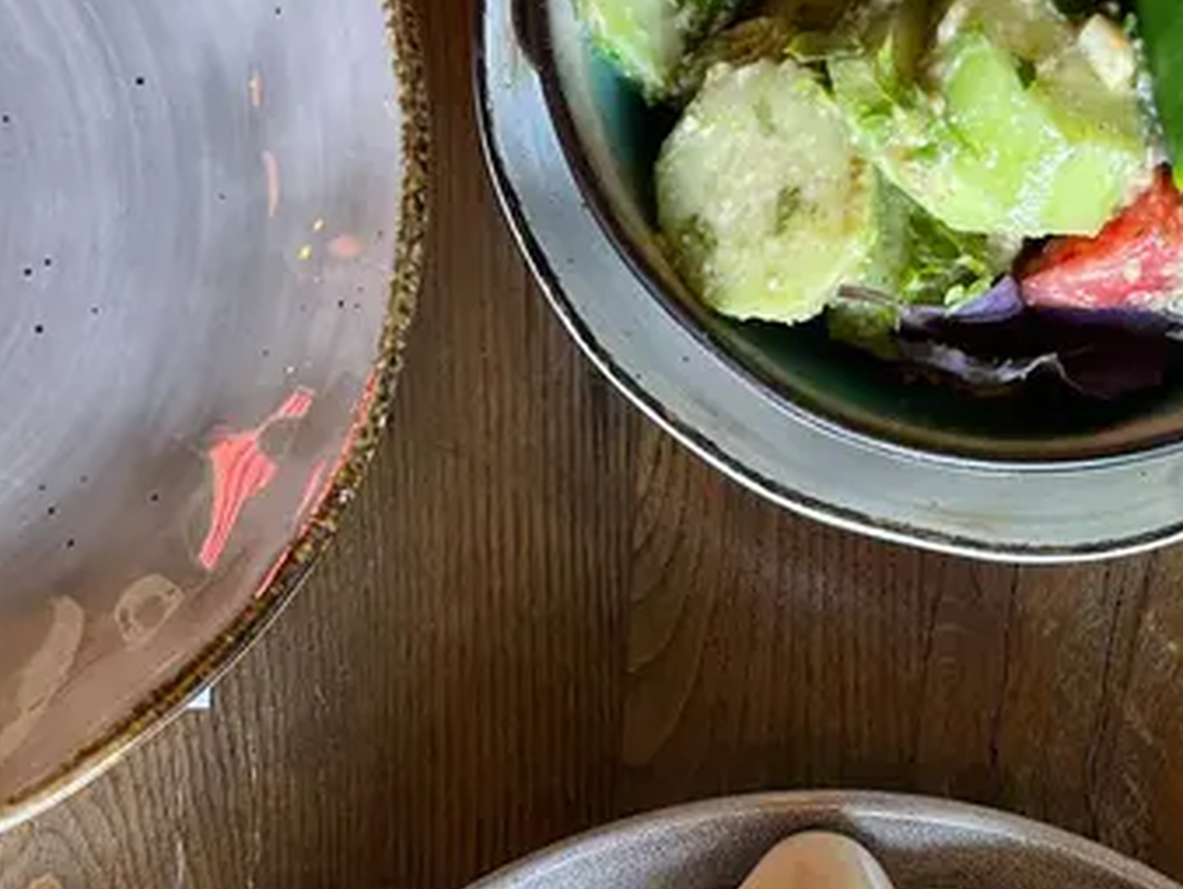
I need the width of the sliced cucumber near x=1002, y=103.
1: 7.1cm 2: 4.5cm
2
